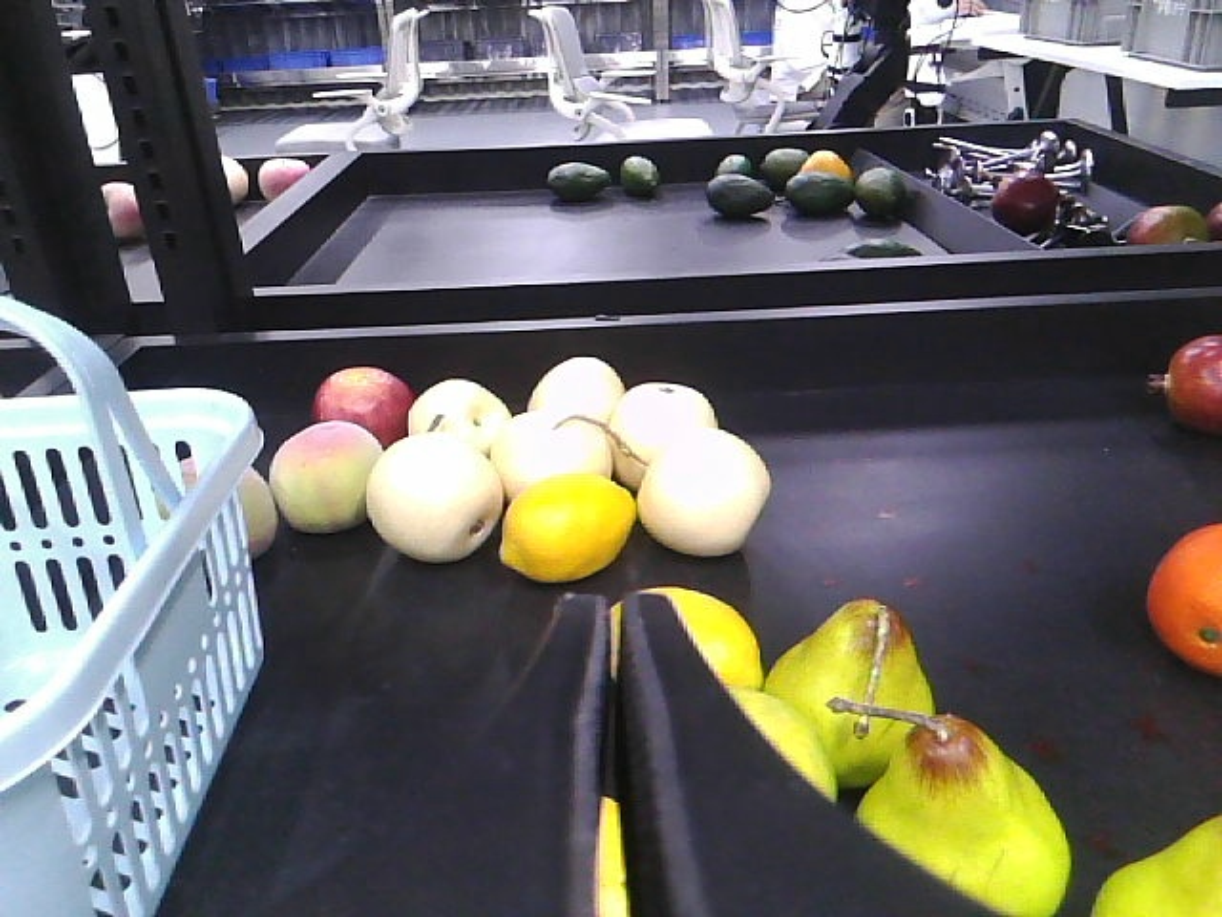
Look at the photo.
please estimate depth for the apple @ (x=434, y=497)
Reply in plain English. Answer: Depth: 58.5 centimeters.
Estimate the true distance between the apple @ (x=434, y=497) and the basket @ (x=128, y=612). Reply in plain English. Answer: approx 26.2 centimeters
Exceeds 20 centimeters in width: the apple @ (x=434, y=497)? (Y/N) Answer: N
